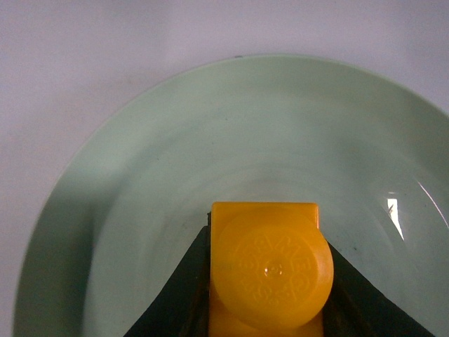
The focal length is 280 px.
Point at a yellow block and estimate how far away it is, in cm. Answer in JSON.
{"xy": [271, 266], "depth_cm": 6.6}
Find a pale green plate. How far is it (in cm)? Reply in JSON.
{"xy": [284, 128], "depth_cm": 12.3}
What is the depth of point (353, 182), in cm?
12.0
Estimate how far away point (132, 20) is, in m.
0.139
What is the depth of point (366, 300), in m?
0.065
